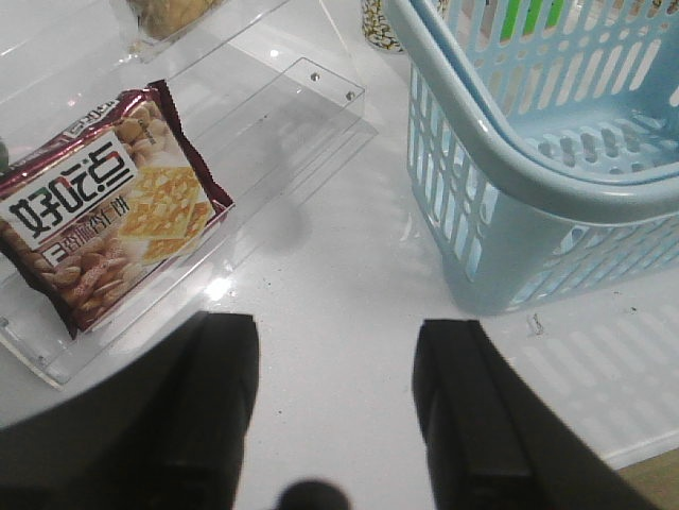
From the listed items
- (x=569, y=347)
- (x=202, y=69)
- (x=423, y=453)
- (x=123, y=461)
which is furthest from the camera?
(x=202, y=69)

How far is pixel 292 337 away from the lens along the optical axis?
380mm

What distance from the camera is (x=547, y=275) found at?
0.34 meters

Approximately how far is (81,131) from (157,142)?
0.151ft

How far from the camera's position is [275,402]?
353 millimetres

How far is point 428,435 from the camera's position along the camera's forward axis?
0.10 metres

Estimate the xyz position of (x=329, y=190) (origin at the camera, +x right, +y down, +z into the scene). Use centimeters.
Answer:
(-1.0, -3.6, 45.9)

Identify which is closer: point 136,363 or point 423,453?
point 136,363

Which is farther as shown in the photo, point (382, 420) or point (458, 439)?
point (382, 420)

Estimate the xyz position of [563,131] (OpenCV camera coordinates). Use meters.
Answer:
(0.210, -0.094, 0.493)

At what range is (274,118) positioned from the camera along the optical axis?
20.11 inches

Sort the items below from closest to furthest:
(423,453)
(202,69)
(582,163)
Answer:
(423,453) → (582,163) → (202,69)

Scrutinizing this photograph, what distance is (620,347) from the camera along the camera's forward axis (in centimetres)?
37.6

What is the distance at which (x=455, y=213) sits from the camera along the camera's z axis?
361mm

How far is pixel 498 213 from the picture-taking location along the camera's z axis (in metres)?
0.29

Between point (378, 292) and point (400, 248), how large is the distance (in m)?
0.05

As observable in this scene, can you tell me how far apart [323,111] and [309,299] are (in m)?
0.21

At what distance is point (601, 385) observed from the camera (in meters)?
0.36

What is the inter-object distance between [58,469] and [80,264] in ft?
1.00

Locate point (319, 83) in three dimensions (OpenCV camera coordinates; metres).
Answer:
(-0.021, -0.153, 0.540)

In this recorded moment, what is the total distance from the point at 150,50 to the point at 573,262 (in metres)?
0.33

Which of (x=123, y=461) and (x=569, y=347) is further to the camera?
(x=569, y=347)
